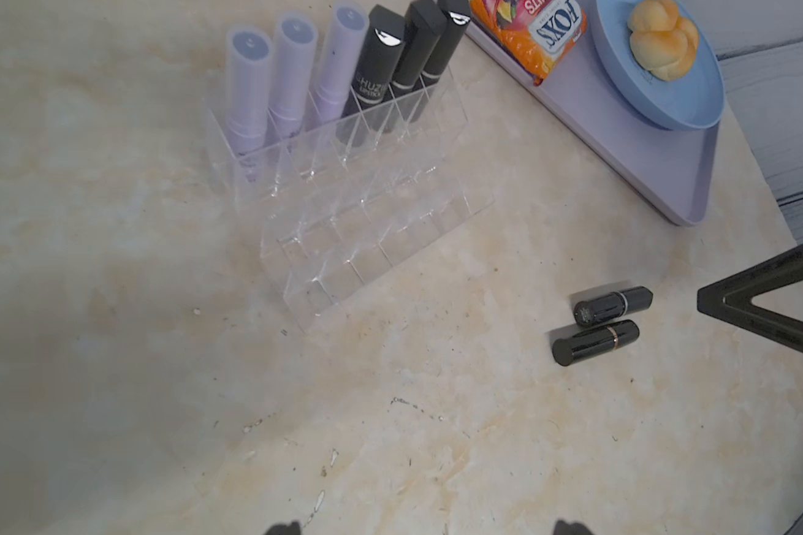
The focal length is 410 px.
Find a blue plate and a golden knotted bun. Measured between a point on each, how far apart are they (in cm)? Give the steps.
Blue plate: pixel (697, 94), depth ≈ 47.3 cm
Golden knotted bun: pixel (661, 48), depth ≈ 43.0 cm
Difference across the image ≈ 7.2 cm
Depth difference = 47.3 − 43.0 = 4.3 cm
Straight-line distance = √(difference across the image² + depth difference²) = √(7.2² + 4.3²) = 8.4 cm
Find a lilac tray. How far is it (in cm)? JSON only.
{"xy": [661, 160], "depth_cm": 43.2}
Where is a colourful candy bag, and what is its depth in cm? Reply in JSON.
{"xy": [521, 5], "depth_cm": 35.4}
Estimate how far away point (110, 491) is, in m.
0.180
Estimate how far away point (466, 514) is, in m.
0.245
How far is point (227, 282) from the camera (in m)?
0.223
